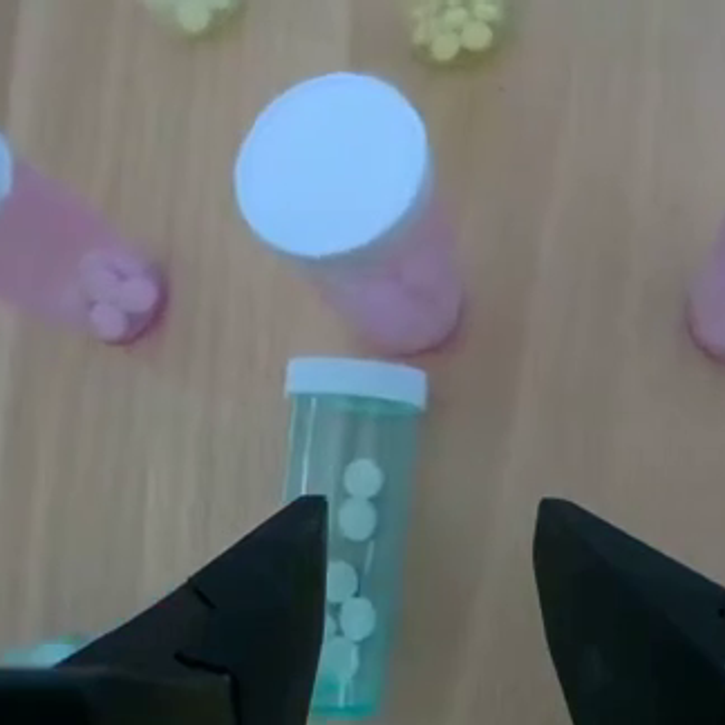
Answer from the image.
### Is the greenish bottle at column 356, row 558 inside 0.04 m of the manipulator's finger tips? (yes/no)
yes

